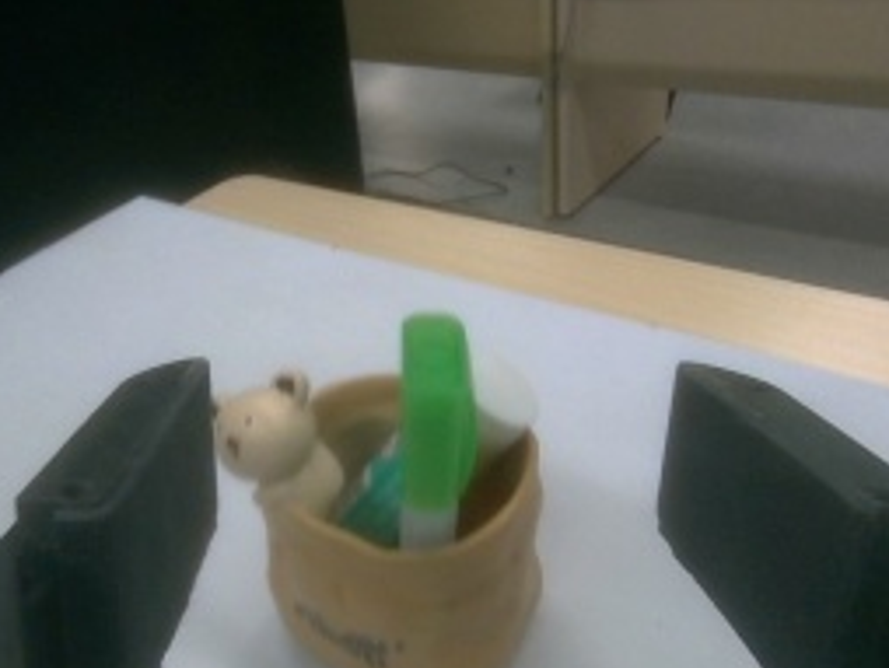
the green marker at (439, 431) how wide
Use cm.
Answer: 1.5 cm
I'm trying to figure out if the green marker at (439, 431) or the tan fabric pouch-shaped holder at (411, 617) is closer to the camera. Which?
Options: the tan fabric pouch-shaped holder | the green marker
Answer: the green marker
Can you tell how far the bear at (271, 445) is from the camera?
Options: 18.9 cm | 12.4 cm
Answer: 18.9 cm
